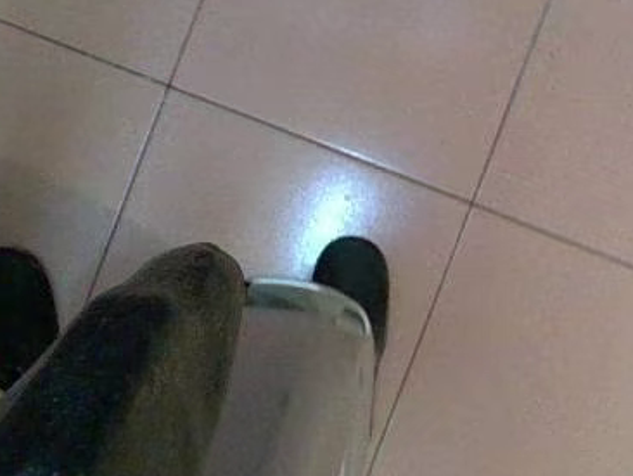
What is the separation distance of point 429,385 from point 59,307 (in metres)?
0.325

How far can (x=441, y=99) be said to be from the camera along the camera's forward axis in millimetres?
602

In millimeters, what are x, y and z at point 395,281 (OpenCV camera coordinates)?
(69, 38, 607)

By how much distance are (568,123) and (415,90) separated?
0.451 feet

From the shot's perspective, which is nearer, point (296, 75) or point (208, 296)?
point (208, 296)

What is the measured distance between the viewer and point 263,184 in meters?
0.612

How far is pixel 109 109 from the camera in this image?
615 millimetres

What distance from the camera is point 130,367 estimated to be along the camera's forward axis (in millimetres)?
67

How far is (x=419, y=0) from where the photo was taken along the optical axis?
60.0cm

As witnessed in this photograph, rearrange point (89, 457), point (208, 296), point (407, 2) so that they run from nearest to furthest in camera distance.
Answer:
point (89, 457)
point (208, 296)
point (407, 2)

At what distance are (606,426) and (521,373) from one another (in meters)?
0.093

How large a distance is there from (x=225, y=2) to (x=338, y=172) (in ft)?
0.561

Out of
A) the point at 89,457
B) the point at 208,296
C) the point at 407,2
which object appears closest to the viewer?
the point at 89,457

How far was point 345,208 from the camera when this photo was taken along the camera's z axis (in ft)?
2.001

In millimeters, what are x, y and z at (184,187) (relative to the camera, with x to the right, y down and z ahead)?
(-111, -43, 615)

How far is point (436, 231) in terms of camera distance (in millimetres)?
604

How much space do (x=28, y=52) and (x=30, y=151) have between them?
0.267ft

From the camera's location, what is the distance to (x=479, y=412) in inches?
23.90

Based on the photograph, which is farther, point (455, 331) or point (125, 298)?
point (455, 331)

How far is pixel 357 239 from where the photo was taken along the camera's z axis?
0.608 metres

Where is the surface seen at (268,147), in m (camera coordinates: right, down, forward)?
(-0.039, -0.077, 0.610)

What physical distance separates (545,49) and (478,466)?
1.224ft

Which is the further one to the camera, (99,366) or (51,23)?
(51,23)
